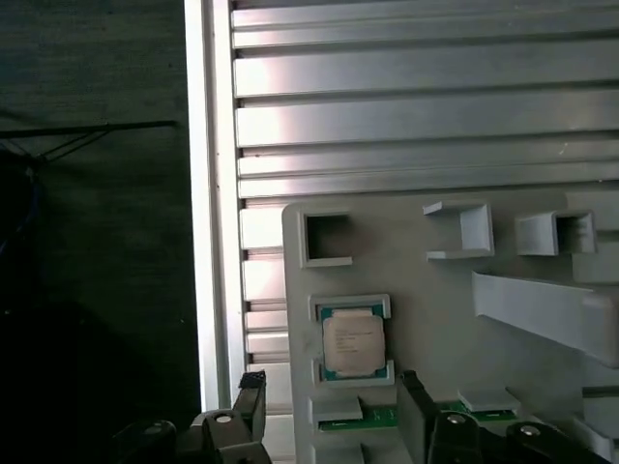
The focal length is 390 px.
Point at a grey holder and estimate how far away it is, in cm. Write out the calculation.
Position in the image: (551, 232)
Edge pixels: (554, 210), (557, 254)
Apparent size = √((557 − 554)² + (254 − 210)²) = 44 px
Real size ≈ 2.9 cm
Distance from the camera = focal length × real size ÷ apparent size = 390 × 2.9 ÷ 44 = 25.7 cm
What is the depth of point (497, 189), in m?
0.30
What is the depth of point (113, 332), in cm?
114.1
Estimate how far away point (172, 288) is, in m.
1.15
